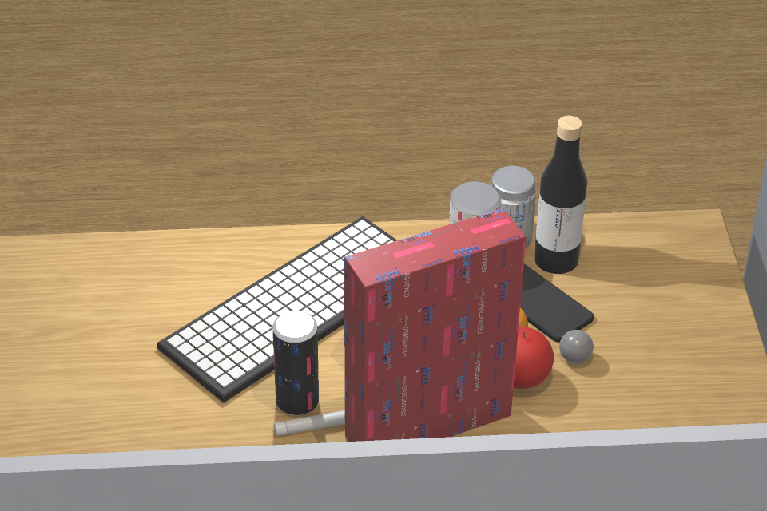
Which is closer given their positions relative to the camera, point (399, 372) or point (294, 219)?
point (399, 372)

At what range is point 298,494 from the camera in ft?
5.86

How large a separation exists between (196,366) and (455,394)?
0.34 m

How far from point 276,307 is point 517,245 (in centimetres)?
42.8

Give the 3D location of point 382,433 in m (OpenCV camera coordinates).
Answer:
(-0.001, 0.210, 2.145)

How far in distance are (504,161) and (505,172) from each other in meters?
1.34

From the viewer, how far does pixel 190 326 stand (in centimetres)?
232.3

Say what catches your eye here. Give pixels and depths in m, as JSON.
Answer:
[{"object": "box", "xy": [433, 330], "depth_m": 2.069}, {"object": "keyboard", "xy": [248, 317], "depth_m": 2.334}]

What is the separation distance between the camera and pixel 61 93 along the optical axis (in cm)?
390.0

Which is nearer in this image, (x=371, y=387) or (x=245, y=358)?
(x=371, y=387)

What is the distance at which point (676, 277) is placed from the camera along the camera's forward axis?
2.42 metres

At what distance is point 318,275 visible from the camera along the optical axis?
2.39 m

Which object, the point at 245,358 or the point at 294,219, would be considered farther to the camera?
the point at 294,219

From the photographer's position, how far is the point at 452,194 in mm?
2358

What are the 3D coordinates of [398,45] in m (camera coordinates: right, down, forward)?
(0.033, -0.465, 4.042)

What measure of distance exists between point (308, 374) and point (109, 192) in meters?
1.57

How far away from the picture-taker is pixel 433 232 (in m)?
2.04

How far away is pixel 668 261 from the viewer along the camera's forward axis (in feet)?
8.03
